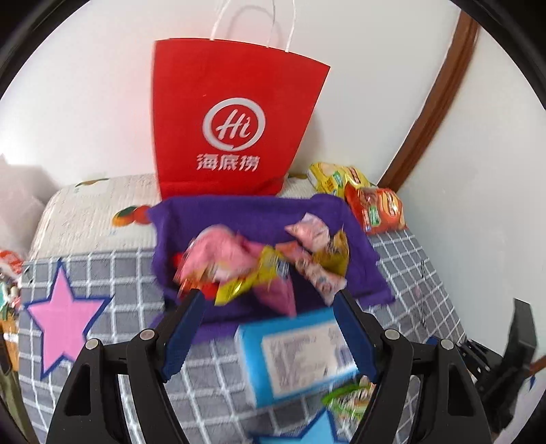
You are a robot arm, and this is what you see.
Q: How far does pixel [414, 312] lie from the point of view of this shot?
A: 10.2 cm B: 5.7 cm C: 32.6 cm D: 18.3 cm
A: C
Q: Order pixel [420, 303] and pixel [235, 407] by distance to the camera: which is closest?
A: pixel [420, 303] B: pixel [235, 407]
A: B
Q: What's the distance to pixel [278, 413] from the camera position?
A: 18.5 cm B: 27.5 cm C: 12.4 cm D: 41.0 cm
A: A
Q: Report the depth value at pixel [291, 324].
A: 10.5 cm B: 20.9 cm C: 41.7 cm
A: B
